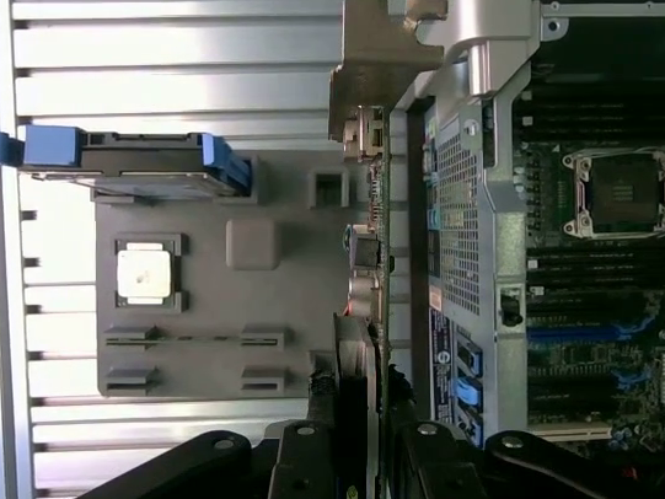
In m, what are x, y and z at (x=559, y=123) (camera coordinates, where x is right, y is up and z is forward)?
(0.187, 0.104, 0.394)

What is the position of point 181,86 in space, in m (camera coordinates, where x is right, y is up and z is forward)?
(-0.128, 0.138, 0.409)

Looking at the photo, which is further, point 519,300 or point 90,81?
point 90,81

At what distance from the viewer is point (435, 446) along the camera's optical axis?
10.0 centimetres

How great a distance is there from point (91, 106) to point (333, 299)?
10.37 inches

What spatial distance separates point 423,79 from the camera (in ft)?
1.10

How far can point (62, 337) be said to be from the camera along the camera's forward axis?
0.41 meters

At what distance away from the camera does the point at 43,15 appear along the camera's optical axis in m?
0.41

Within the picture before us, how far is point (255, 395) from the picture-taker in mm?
396

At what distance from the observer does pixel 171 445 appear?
1.369 feet

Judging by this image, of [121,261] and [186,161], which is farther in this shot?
[121,261]

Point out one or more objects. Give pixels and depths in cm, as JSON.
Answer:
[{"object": "GPU", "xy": [358, 376], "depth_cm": 14.0}]

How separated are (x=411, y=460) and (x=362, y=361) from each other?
0.05m

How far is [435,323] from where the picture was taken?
0.40 metres

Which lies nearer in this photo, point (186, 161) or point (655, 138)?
point (186, 161)

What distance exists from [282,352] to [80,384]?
0.18 metres

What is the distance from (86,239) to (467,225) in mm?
314

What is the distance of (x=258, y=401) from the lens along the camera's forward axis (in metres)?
0.42
